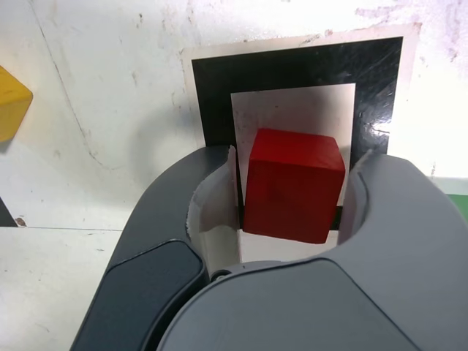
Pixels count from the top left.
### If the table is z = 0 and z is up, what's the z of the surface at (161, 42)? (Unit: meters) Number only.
0.000

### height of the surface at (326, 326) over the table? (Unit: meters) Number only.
0.115

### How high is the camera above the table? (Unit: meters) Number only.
0.149

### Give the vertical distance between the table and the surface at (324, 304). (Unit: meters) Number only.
0.111

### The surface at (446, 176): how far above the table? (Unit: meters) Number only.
0.000

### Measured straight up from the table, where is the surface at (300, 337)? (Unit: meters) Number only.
0.117

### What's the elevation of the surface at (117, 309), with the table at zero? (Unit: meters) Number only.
0.113

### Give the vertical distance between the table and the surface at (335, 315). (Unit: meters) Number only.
0.113

